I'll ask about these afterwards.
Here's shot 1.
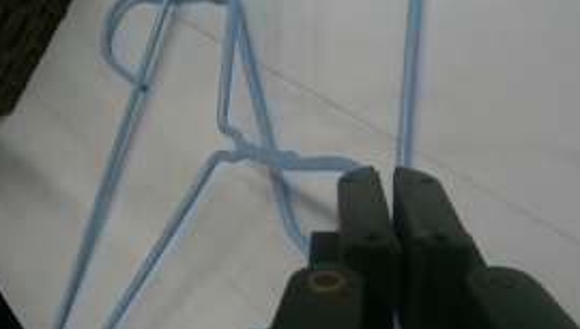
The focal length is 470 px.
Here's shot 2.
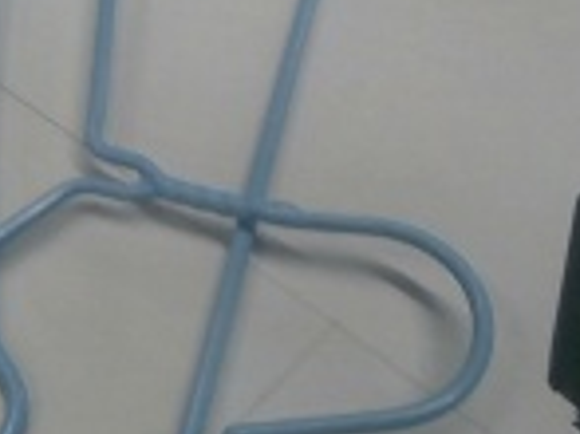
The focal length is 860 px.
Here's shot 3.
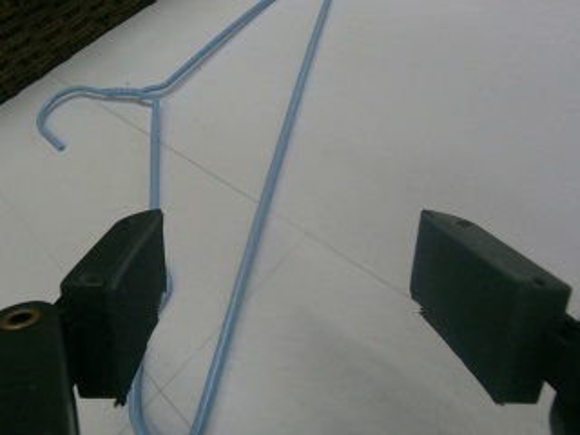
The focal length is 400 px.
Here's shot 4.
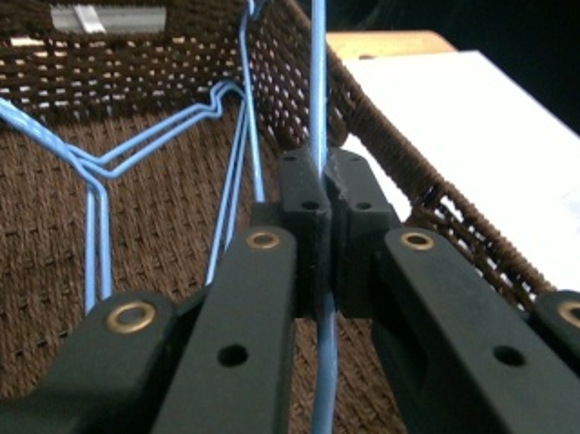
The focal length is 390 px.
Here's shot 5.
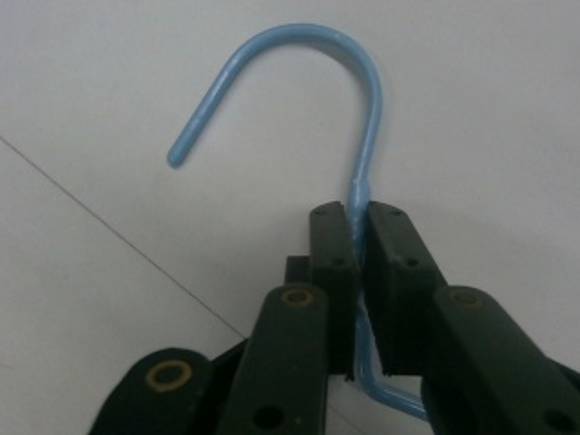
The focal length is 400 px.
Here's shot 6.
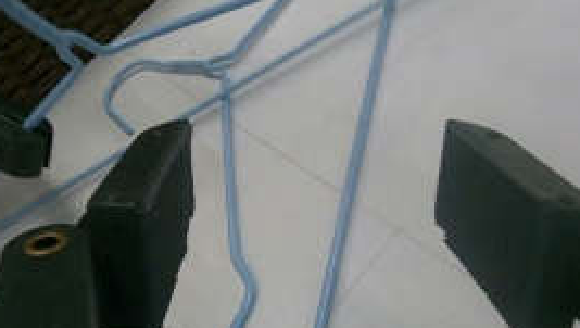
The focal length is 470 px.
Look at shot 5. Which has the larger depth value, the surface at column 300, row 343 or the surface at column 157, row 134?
surface at column 157, row 134

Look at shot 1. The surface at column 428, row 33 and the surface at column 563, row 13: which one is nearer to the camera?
surface at column 563, row 13

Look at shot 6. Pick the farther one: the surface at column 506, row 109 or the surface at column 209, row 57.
surface at column 209, row 57

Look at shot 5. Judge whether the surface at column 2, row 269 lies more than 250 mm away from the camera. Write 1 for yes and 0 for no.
0

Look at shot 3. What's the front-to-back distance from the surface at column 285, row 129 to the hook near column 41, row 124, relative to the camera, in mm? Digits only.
46

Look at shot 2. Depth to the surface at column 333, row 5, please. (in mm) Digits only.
258

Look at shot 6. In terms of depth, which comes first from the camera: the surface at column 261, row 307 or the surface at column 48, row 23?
surface at column 261, row 307

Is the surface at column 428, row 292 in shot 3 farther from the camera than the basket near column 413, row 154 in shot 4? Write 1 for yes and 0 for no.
0

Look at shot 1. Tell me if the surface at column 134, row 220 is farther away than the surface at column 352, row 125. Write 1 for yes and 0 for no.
1

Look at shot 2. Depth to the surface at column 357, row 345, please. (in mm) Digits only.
186

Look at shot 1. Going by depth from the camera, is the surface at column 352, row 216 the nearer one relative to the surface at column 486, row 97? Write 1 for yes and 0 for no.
1

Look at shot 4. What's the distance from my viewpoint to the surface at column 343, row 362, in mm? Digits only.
265

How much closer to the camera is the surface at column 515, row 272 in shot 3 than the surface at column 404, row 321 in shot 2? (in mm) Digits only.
117

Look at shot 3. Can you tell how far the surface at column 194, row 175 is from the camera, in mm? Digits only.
220

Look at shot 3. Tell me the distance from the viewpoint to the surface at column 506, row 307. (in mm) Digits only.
73

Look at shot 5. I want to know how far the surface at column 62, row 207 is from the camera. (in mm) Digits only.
119

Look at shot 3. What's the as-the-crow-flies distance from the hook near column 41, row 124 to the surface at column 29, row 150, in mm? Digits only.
27

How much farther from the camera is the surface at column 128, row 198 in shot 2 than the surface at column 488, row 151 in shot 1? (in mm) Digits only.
43

